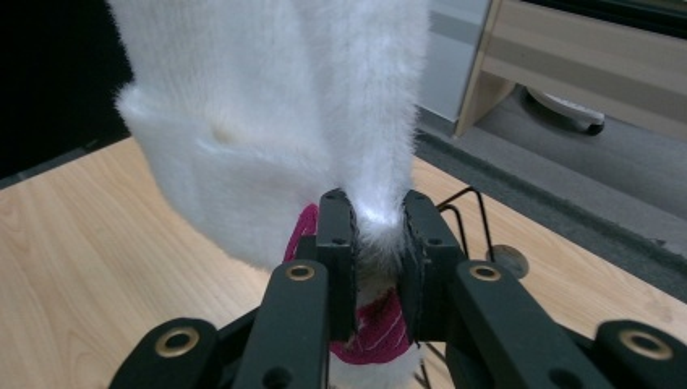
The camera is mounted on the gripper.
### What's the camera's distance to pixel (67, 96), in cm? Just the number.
84.8

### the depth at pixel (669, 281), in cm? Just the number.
107.8

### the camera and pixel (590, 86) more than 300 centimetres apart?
No.

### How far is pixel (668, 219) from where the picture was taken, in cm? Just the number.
124.1

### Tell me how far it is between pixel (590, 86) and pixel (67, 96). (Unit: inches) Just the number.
59.4

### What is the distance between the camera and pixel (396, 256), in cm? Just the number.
10.0

